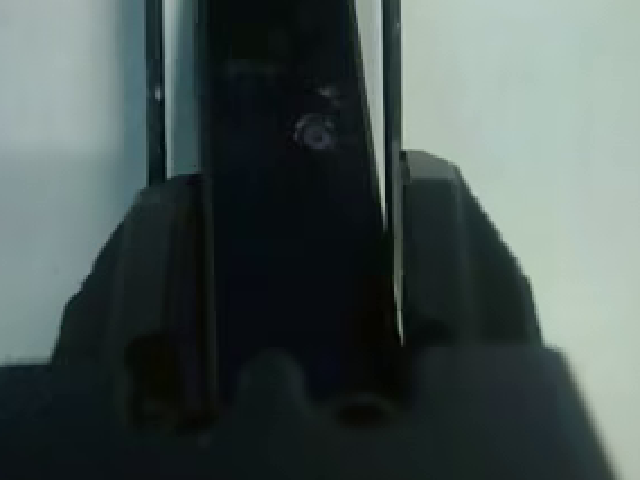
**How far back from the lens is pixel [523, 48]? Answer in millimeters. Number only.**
159

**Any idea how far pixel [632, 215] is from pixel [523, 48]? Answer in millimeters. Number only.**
48

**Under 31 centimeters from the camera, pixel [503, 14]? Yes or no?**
yes

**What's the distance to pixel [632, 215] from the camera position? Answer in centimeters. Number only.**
16

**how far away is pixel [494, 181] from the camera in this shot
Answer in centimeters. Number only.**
16

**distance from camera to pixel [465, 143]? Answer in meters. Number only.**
0.16

